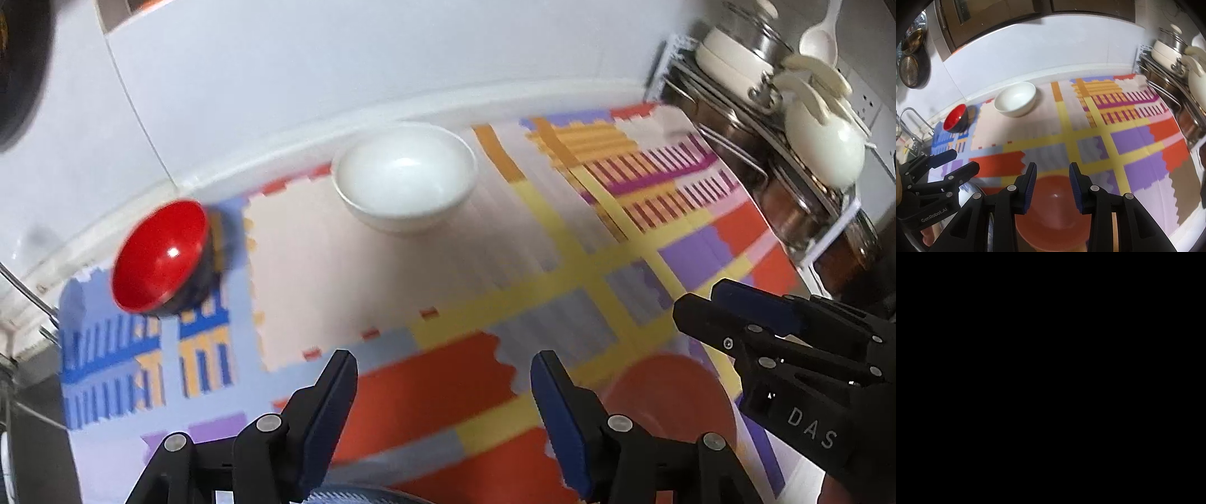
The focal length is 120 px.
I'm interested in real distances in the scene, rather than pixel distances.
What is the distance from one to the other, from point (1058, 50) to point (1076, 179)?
0.359 m

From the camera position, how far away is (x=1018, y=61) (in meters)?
0.310

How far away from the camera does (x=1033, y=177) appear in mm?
100

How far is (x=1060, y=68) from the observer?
353 millimetres

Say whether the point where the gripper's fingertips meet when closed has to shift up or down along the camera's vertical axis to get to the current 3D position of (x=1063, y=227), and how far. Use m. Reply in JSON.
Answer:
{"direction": "down", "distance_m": 0.123}

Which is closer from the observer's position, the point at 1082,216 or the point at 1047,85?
the point at 1082,216

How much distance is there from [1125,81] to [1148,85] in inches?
3.66

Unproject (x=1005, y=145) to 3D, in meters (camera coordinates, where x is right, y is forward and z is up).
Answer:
(-0.117, 0.274, -0.031)

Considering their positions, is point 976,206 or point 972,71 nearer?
point 976,206

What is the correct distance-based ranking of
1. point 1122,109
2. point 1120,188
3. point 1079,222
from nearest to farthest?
point 1079,222 → point 1120,188 → point 1122,109

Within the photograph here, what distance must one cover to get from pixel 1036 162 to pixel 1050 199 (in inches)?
3.33

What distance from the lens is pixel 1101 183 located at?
198 mm

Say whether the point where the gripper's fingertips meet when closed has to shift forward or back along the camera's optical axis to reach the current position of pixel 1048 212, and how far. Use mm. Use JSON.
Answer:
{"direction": "forward", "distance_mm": 46}

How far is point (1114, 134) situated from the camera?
0.251 m

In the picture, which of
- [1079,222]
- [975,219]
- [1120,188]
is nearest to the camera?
[975,219]

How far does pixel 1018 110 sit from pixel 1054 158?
14.2cm

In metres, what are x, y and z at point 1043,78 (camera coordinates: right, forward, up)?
(-0.030, 0.362, 0.180)

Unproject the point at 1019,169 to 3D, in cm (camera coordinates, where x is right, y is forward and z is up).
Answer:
(-7.0, 23.7, -7.6)

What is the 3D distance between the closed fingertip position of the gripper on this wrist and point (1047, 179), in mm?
57

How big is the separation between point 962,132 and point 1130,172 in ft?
1.627

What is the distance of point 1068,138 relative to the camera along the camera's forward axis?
263 millimetres

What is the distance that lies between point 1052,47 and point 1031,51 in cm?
6.2

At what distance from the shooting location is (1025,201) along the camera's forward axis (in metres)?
0.069

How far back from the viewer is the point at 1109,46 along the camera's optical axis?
0.292m

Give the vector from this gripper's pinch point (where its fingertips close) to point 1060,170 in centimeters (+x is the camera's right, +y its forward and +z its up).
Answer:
(1.4, 9.6, -3.6)

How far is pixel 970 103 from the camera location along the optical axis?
37.5cm

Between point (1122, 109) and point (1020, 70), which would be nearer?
point (1122, 109)
